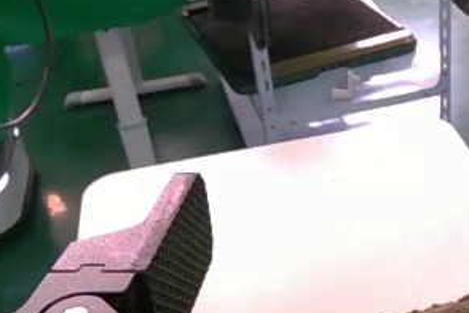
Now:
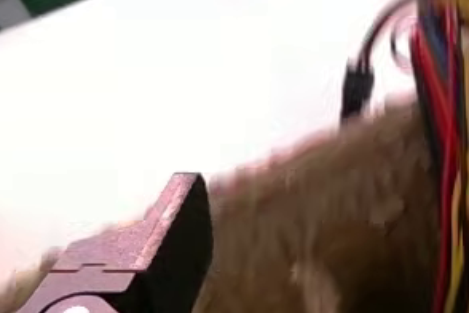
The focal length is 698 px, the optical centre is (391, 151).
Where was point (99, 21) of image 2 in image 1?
[251, 168]
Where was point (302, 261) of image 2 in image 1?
out of view
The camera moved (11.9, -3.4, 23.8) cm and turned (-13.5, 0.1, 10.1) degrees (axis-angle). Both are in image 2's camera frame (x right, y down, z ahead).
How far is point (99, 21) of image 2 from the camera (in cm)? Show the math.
Same point in image 1: (251, 168)
Lens distortion: small
Corrected for the turn = (251, 168) rotated by (13.5, -0.1, -10.1) degrees = (238, 27)
Disparity in x = 238 - 99 = 139 px
Pixels from centre = 238 - 391 = -153 px
Depth = (focal length × move right - pixels from centre × move ahead) / disparity = (698 × 11.9 - (-153) × 23.8) / 139 = (8306.2 - (-3641.4)) / 139 = 11947.6 / 139 = 86.0 cm
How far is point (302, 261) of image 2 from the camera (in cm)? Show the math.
Same point in image 1: out of view, so can't triangulate
Estimated depth ≈ 29.1 cm
